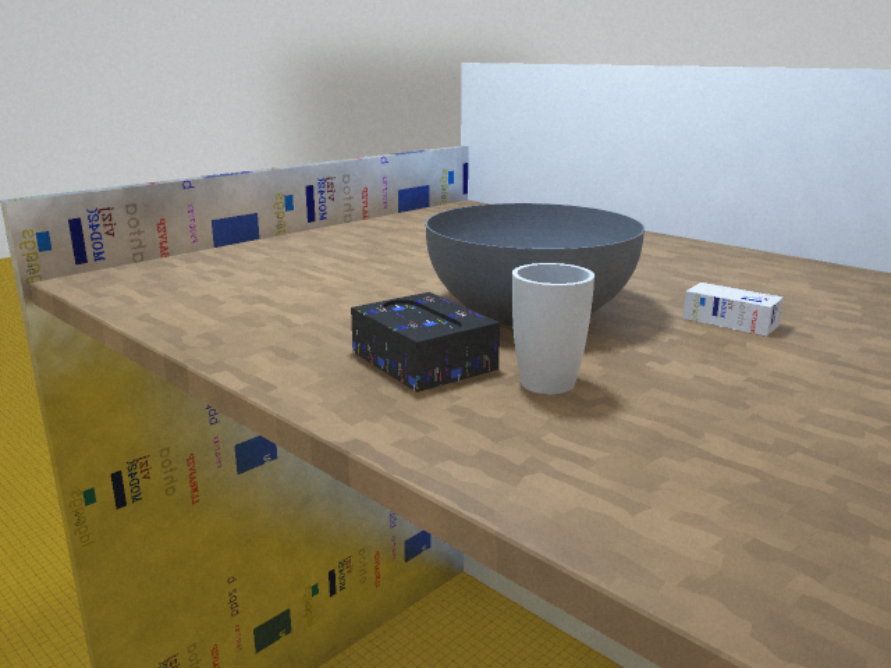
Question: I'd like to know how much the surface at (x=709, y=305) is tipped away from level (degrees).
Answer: 90

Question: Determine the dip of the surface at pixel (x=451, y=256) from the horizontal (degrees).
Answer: 84

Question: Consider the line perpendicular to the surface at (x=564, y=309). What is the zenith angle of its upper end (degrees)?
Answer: 88

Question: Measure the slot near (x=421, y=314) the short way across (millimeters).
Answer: 36

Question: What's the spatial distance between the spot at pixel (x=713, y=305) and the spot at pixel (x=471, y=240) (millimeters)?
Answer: 296

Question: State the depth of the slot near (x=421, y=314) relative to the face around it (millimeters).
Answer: 4

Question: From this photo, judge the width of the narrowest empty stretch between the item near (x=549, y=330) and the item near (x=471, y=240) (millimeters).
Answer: 58

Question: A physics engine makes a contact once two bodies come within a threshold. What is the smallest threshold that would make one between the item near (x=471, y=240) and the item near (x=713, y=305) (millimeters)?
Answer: 61

